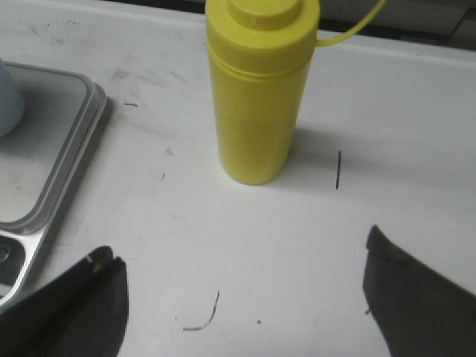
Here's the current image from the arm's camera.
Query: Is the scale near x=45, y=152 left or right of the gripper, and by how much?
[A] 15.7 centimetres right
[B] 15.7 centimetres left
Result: B
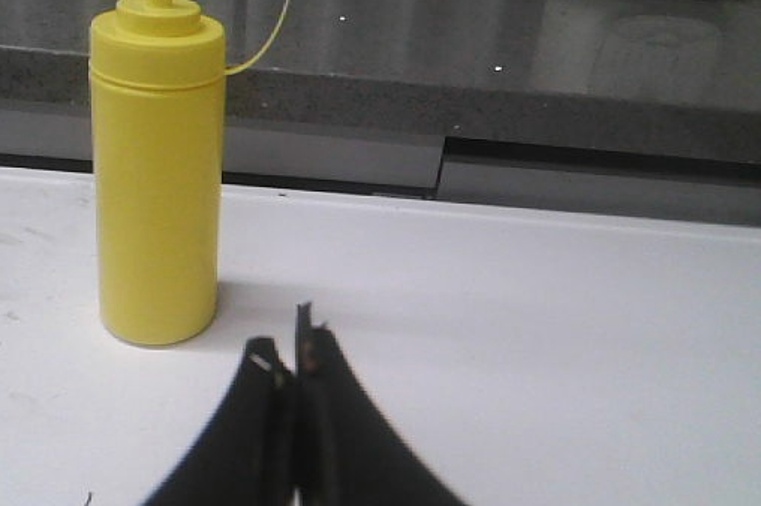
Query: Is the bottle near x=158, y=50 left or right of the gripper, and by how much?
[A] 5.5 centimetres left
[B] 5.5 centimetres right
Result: A
